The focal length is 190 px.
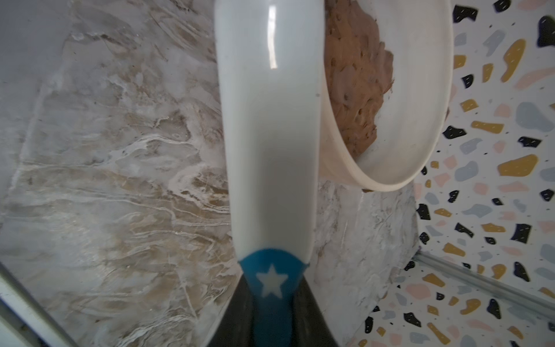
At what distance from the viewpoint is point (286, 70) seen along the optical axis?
0.171ft

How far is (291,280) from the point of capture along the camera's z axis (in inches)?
2.68

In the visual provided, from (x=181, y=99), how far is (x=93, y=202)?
0.137 metres

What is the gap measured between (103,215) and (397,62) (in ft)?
1.266

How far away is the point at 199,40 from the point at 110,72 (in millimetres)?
101

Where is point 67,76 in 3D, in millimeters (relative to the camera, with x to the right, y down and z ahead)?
(-192, -83, 181)

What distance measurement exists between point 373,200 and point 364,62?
326 mm

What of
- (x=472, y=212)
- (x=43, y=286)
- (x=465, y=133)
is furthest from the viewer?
(x=472, y=212)

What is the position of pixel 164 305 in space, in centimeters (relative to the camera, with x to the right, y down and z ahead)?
(-13.8, 15.8, 24.7)

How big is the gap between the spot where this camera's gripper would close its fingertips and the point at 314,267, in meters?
0.324

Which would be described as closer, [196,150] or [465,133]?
[196,150]

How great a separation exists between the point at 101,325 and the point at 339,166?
29.9 centimetres

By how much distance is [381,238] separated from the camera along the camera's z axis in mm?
504

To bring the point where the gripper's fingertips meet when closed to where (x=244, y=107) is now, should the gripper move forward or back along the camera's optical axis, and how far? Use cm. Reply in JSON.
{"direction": "back", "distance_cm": 4.0}

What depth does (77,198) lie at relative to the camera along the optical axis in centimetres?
19.4

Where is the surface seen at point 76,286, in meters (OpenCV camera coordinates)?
(-0.204, 0.110, 0.201)

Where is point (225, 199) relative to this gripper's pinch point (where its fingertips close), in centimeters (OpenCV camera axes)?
(-6.8, -1.4, 17.8)

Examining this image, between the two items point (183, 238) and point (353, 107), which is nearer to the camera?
point (353, 107)

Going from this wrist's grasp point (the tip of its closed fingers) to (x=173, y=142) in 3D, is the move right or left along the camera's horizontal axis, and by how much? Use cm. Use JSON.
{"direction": "left", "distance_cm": 12.0}

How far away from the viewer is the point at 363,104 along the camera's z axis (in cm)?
23.5

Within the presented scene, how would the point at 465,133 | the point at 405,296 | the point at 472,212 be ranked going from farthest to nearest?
the point at 405,296 → the point at 472,212 → the point at 465,133

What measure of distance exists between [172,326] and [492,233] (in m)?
0.736

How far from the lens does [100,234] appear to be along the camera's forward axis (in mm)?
206

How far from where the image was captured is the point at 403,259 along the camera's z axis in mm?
586

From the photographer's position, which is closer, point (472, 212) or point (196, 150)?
point (196, 150)

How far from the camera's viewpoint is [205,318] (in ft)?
0.907

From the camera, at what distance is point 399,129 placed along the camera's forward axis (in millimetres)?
254
